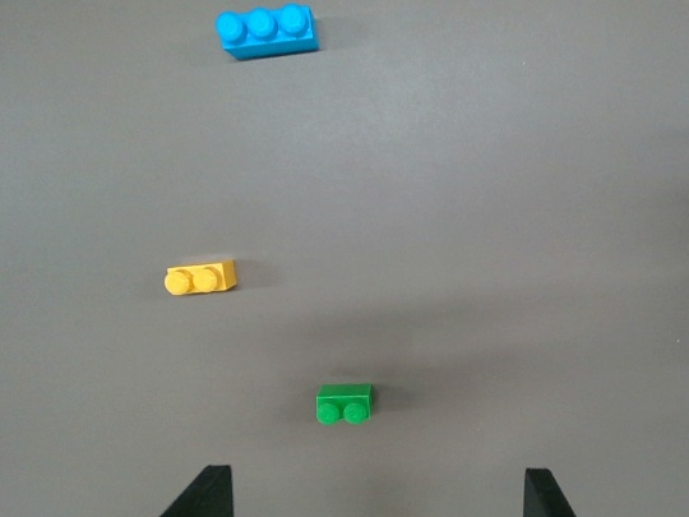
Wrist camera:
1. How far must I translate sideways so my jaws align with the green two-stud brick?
Compared with the fingertips, the green two-stud brick sits off to the side by 66mm left.
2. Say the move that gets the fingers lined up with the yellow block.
Lining up the fingers on the yellow block means moving them 207mm left and 46mm up.
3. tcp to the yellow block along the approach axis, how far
The approach-axis offset between the TCP and the yellow block is 379mm.
